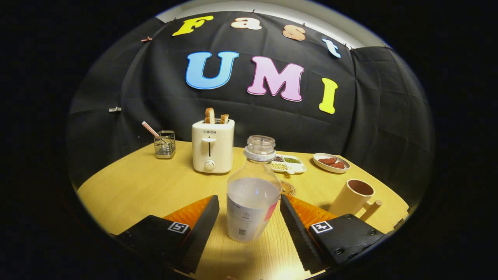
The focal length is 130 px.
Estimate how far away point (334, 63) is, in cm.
70.1
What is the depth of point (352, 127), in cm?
90.3
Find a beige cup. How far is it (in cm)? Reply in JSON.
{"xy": [353, 197], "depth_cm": 16.4}
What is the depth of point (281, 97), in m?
0.704
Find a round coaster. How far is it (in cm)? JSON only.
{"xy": [288, 189], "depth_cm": 33.6}
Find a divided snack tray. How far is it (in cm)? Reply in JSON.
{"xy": [288, 163], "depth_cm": 49.6}
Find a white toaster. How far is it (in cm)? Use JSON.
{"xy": [213, 146], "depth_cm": 33.2}
